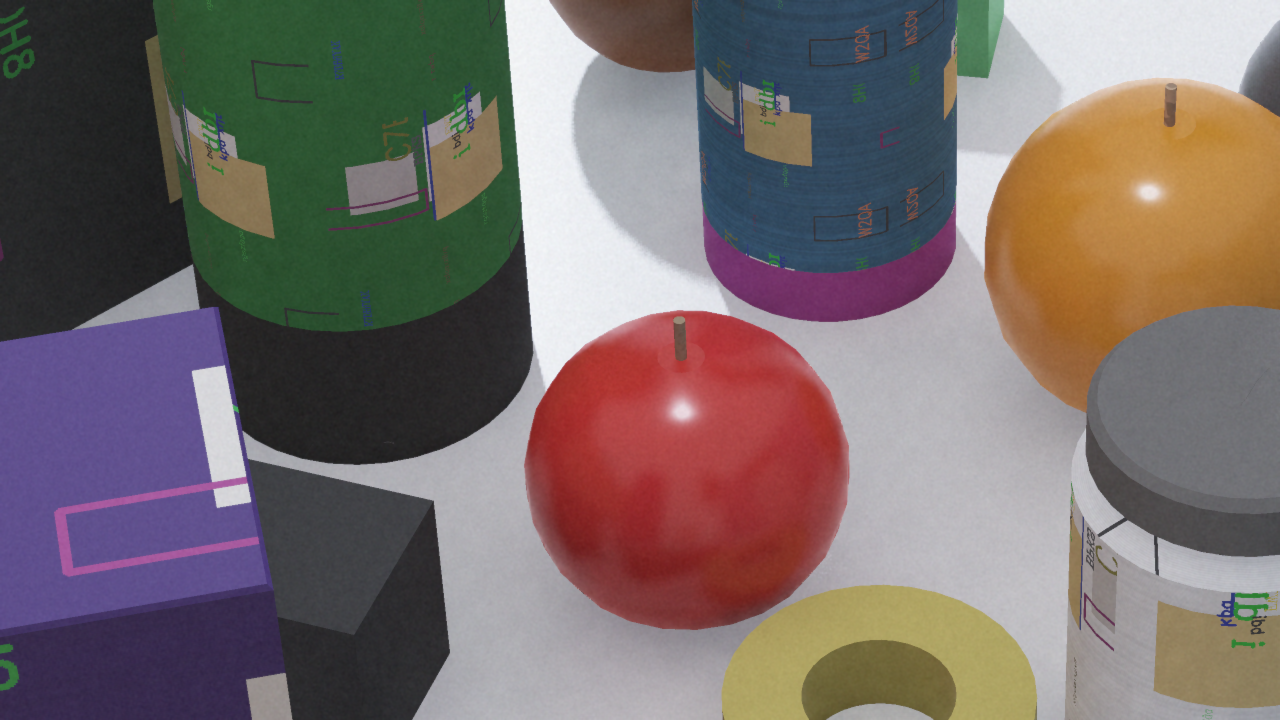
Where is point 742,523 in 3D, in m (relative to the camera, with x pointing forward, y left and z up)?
(0.873, -0.021, -0.034)

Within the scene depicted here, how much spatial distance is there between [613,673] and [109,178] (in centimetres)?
17.9

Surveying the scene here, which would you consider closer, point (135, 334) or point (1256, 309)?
point (135, 334)

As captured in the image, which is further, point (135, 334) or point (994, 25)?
point (994, 25)

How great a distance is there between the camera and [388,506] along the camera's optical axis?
881 mm

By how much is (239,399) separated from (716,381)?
0.447 feet

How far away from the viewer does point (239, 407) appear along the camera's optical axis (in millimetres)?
964

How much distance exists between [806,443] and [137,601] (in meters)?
0.27

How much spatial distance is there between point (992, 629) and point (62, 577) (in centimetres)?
29.6

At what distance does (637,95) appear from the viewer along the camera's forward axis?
3.470ft

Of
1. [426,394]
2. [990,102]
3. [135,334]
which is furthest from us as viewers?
[990,102]

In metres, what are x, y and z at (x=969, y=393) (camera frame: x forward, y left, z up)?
(0.967, -0.076, -0.008)

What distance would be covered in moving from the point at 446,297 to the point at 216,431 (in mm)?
279

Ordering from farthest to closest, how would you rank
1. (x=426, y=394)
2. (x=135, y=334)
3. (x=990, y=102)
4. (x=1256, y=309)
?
(x=990, y=102), (x=426, y=394), (x=1256, y=309), (x=135, y=334)

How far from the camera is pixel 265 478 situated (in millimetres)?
889

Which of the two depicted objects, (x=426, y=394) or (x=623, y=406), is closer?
(x=623, y=406)

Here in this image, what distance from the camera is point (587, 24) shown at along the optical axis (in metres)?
1.04

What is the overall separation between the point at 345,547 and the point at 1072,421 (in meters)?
0.18

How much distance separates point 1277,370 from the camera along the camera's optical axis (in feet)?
2.67

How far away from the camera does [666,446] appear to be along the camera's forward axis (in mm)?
871

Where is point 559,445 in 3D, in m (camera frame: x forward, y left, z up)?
(0.883, 0.017, -0.018)

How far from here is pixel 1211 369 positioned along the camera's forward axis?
81.4cm

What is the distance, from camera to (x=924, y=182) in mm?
972
